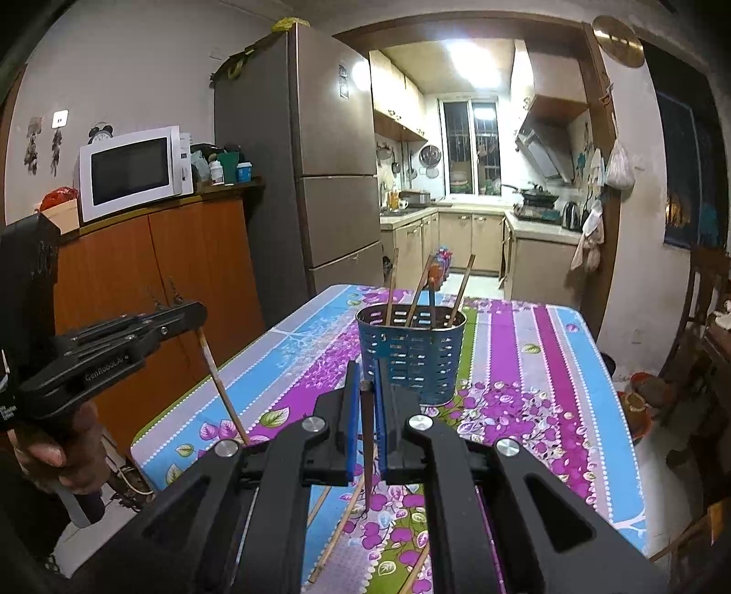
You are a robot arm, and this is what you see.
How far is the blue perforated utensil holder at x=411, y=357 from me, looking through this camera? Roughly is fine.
I'd say 15 inches.
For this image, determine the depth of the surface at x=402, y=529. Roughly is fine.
Roughly 9 inches from the viewpoint.
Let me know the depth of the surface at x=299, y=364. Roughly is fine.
It's roughly 21 inches from the lens.
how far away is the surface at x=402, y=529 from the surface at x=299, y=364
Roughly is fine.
Approximately 15 inches.
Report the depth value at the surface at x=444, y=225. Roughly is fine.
Estimated at 122 inches.
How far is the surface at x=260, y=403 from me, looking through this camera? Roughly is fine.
Somewhere near 17 inches.
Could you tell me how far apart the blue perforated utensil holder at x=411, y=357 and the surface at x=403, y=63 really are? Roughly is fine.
Somewhere around 113 inches.
